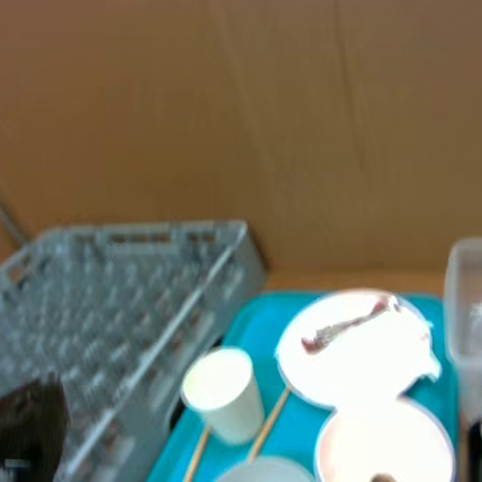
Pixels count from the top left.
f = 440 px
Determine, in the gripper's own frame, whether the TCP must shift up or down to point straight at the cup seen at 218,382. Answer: down
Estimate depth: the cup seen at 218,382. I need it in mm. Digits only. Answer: 466
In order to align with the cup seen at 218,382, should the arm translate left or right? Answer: left
